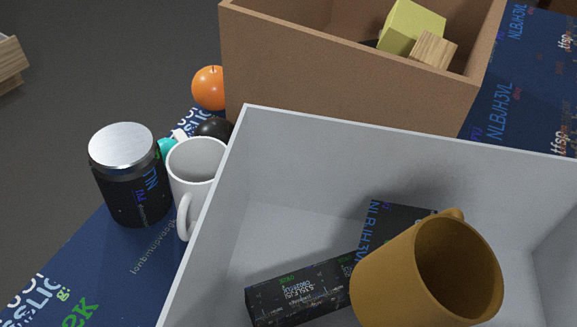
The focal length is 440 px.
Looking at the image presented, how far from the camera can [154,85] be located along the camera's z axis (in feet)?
7.113

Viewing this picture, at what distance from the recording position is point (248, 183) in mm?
559

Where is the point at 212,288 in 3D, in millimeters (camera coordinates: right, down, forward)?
(-79, 130, 453)

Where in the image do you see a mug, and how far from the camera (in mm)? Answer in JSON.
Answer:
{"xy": [442, 270], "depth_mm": 400}

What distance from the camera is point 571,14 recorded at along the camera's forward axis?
124.3 cm

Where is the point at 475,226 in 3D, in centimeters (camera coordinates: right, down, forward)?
(23.2, 7.8, 54.0)

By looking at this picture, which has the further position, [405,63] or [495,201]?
[495,201]

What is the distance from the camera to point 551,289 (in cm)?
49.8

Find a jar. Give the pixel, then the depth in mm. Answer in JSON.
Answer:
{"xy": [130, 174], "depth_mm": 479}

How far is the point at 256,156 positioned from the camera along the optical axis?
1.706 ft

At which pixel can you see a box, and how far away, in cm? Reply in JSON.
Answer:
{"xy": [407, 27], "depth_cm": 61.2}

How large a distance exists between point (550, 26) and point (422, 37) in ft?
1.868

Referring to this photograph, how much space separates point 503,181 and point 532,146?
0.269 m

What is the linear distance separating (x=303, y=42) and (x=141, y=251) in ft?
1.035

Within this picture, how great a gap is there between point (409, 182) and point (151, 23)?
2.386 m

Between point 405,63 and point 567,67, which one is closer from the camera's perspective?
point 405,63

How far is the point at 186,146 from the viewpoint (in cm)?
52.5

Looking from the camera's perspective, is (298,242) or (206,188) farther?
(298,242)

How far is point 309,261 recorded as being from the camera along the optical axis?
533 millimetres

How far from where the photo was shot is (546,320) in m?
0.498
